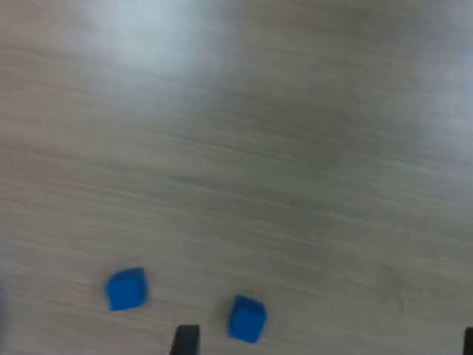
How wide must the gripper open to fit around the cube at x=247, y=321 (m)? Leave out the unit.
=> 0.029
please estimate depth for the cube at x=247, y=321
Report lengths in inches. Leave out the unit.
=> 14.7
